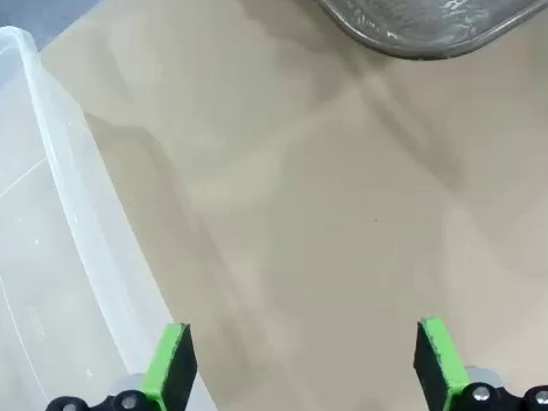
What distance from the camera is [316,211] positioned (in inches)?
10.43

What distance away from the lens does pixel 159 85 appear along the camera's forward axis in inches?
11.95

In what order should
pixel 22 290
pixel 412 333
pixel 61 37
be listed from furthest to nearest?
pixel 61 37 > pixel 22 290 > pixel 412 333

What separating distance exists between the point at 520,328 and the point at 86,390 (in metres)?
0.306

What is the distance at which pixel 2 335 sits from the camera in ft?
0.969

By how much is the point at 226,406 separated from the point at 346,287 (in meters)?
0.111

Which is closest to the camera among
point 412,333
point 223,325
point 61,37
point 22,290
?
point 412,333

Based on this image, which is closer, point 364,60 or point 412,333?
point 412,333

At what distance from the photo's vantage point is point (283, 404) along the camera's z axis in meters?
0.248

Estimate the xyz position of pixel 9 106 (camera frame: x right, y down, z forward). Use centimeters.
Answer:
(-21.3, -7.7, 28.5)

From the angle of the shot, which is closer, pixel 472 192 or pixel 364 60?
pixel 472 192

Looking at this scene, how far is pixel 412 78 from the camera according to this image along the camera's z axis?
268mm

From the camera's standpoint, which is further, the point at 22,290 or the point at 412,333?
the point at 22,290

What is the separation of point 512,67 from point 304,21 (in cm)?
15.6

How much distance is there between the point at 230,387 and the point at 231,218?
0.362 ft

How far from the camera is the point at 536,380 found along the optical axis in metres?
0.218

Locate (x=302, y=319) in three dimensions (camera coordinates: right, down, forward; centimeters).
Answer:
(1.7, 7.1, 25.5)

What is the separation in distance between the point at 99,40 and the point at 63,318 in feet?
0.756

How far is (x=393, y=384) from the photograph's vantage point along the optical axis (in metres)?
0.237

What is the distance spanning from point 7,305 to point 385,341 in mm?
298

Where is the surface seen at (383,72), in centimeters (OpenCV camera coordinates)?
(7.4, -9.1, 27.2)

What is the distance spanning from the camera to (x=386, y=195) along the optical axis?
258 millimetres

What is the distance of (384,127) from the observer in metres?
0.266
